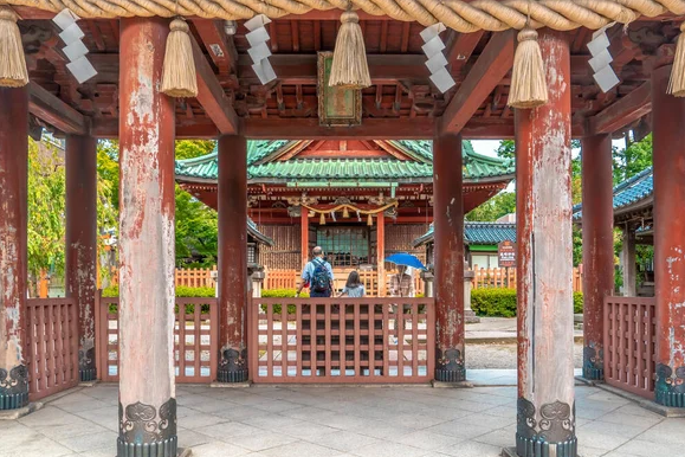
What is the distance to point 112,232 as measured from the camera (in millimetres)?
19509

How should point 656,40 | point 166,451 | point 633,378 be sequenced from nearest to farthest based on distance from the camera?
point 166,451 < point 656,40 < point 633,378

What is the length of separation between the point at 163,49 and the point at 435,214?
4.00m

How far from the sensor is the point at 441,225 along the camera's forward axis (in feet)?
22.1

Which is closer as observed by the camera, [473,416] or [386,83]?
[473,416]

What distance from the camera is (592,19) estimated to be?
11.5 feet

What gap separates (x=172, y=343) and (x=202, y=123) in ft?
12.9

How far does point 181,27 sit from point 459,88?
3075mm

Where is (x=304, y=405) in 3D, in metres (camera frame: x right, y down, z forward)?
(-0.35, 1.65, 5.33)

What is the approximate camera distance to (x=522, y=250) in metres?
3.68

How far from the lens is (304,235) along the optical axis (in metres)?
16.5

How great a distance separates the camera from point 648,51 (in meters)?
4.87

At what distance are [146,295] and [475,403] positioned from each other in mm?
3415

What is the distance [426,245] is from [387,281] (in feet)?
11.8

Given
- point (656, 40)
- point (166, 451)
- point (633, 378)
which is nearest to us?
point (166, 451)

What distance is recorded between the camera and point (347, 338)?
6646mm

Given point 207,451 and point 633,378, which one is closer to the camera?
point 207,451

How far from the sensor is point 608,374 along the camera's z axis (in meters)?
6.23

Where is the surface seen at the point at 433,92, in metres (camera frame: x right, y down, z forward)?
(0.96, -1.43, 6.01)

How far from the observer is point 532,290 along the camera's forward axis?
3575mm

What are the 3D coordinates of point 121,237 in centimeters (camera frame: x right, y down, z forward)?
(-137, 5, 353)

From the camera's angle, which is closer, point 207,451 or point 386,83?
point 207,451

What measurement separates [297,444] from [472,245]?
2233 cm
